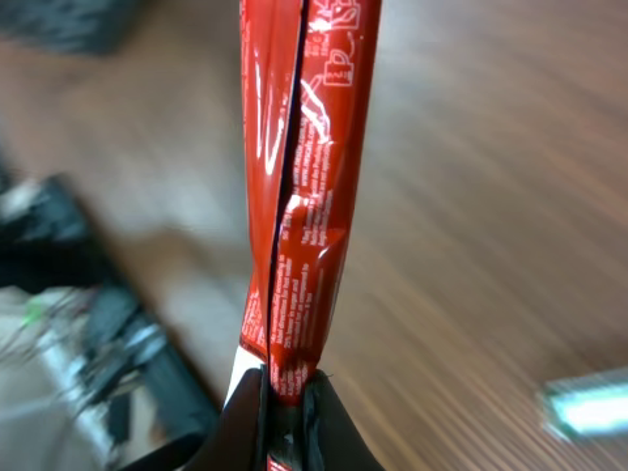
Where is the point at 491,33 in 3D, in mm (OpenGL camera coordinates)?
(139, 159, -339)

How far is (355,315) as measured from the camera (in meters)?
0.374

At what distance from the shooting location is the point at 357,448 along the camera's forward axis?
0.061 meters

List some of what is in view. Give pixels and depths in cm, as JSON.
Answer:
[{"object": "red packet", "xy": [305, 172], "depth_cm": 7.9}]

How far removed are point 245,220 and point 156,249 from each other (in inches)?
5.00

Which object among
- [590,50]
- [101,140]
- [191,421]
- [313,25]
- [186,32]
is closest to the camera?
[313,25]

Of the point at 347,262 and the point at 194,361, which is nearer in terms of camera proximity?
the point at 347,262

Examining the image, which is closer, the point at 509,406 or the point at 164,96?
the point at 509,406

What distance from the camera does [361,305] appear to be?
372mm

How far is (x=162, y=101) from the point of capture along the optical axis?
487 mm

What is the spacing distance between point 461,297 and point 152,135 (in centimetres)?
38.1

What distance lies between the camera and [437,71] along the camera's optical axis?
1.165 ft

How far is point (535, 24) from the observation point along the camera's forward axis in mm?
326

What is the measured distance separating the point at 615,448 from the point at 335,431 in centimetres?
32.0

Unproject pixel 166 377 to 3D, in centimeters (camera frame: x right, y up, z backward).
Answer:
(-15.0, -14.5, -42.3)

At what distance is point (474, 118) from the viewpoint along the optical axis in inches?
13.44

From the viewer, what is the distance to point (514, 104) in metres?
0.330

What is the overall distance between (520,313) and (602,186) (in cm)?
10.4
